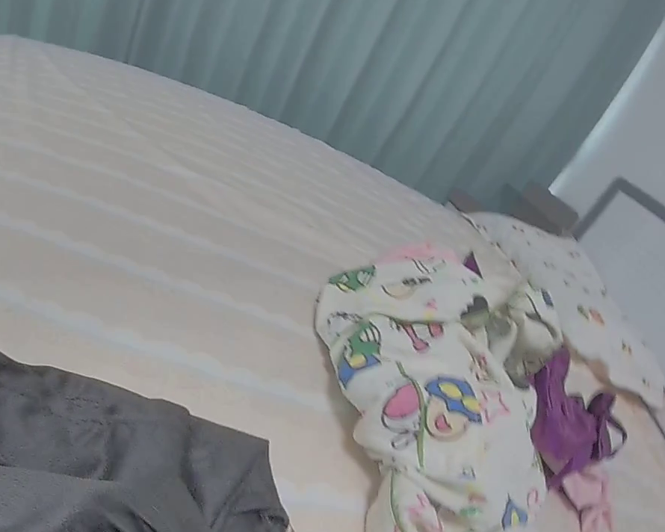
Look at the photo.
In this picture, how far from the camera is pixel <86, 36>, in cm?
118.0 centimetres
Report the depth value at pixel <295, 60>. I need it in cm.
135.0 centimetres
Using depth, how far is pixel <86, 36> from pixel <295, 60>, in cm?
75.6 centimetres
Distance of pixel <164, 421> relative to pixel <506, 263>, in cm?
106.2 centimetres
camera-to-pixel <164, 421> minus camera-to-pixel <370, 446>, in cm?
-5.9 centimetres
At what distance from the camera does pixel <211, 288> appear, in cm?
31.1 centimetres
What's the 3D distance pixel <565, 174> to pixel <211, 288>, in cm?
173.4 centimetres
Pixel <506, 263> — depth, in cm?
106.5 centimetres
